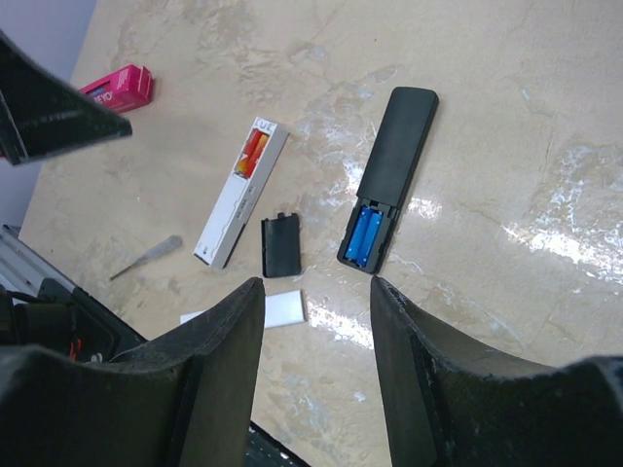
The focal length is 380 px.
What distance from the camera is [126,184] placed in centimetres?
49.8

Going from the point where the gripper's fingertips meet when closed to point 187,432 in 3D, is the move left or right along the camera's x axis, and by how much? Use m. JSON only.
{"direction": "left", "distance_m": 0.021}

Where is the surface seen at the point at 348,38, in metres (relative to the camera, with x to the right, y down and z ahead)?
(0.027, -0.187, 0.354)

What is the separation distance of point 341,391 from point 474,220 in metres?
0.167

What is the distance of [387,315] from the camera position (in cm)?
10.7

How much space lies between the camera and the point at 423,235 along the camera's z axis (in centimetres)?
29.0

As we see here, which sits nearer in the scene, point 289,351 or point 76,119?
point 76,119

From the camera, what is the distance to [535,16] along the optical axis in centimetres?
27.3

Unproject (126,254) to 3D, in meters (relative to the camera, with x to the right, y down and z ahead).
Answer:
(-0.241, 0.019, 0.475)

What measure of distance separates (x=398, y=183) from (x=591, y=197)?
0.410 feet

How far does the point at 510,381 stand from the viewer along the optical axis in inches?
1.74

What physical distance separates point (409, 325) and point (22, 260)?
2.336 ft

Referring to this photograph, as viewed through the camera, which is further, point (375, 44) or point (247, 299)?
point (375, 44)

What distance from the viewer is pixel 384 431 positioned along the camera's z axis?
283 millimetres

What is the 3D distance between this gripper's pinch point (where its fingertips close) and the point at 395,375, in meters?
0.059

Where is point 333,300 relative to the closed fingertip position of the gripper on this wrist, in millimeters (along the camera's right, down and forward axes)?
(13, 33, 171)

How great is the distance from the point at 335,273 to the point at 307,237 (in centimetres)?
4.4

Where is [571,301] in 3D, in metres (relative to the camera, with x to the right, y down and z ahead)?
(0.158, 0.039, 0.237)

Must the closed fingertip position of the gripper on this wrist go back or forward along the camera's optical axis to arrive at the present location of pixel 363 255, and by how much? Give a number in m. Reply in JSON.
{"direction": "forward", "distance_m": 0.151}

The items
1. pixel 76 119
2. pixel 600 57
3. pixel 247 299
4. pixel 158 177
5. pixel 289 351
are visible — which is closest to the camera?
pixel 247 299

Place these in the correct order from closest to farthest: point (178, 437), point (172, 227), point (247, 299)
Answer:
1. point (178, 437)
2. point (247, 299)
3. point (172, 227)

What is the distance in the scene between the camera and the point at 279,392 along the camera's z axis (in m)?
0.333

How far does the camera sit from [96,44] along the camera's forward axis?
1.967 ft

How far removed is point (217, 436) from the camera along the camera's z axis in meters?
0.083

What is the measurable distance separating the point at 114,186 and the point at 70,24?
1.075ft

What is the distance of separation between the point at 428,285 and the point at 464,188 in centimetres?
7.6

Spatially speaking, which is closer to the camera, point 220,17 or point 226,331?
point 226,331
